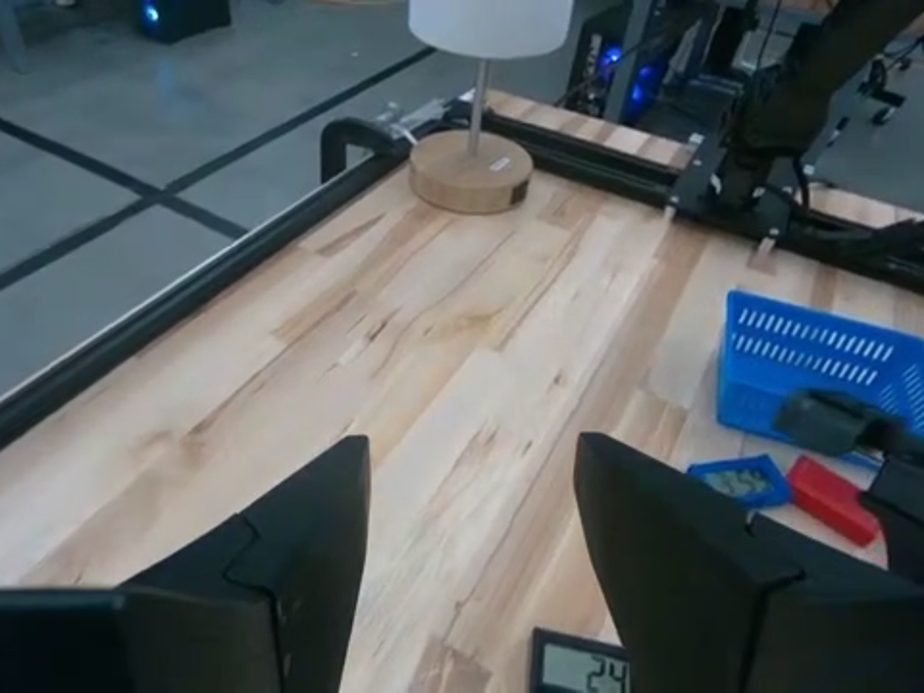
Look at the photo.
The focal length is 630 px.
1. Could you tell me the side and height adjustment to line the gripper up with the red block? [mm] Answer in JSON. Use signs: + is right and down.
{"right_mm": 269, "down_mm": 183}
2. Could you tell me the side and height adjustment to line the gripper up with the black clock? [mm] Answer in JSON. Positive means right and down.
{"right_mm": 76, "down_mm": 225}
